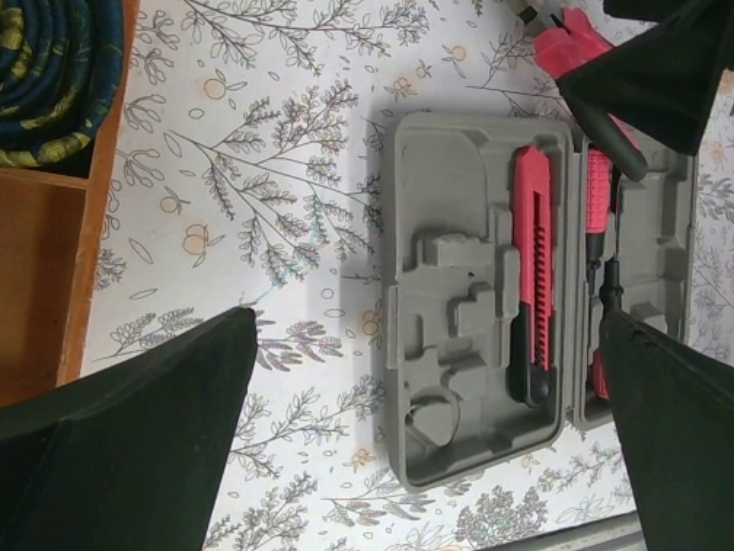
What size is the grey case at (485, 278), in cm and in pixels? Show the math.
Real span: about 20.3 cm
Opposite edges: (471, 116), (501, 460)
Span in the image = sqrt((501 - 471)^2 + (460 - 116)^2) = 345 px
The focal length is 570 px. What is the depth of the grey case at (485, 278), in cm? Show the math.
Depth = focal length * real span / span in the image = 570 * 20.3 / 345 = 33.5 cm
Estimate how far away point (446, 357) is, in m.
0.326
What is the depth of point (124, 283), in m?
0.239
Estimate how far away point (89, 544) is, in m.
0.078
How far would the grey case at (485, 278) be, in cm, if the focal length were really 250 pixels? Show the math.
Depth = focal length * real span / span in the image = 250 * 20.3 / 345 = 14.7 cm
